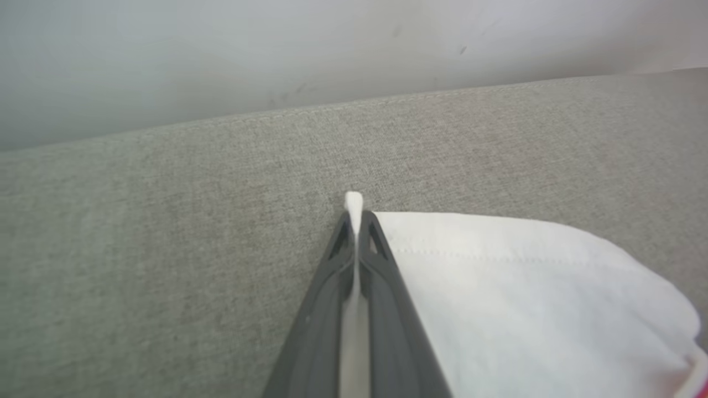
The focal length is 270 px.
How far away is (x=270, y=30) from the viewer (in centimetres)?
16.6

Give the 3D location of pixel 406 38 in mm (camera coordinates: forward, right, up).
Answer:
(204, 41, 118)

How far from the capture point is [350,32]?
18.5 cm

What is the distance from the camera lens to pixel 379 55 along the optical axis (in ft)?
0.696

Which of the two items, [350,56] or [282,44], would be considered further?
[350,56]

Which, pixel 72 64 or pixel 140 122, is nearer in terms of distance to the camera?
pixel 72 64

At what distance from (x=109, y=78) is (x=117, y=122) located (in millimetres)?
46

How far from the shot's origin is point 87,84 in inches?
6.30

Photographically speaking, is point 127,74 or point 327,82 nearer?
point 127,74

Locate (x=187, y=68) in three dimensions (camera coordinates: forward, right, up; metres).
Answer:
(0.173, -0.109, 0.081)

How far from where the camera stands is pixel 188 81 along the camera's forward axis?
0.598ft

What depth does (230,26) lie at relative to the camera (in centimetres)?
15.6

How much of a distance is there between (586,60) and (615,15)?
2.61 inches

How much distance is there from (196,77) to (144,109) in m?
0.050

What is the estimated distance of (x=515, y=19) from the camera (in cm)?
21.6

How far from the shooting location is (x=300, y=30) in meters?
0.172

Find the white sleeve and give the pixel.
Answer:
[525,287]

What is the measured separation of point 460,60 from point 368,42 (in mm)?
101
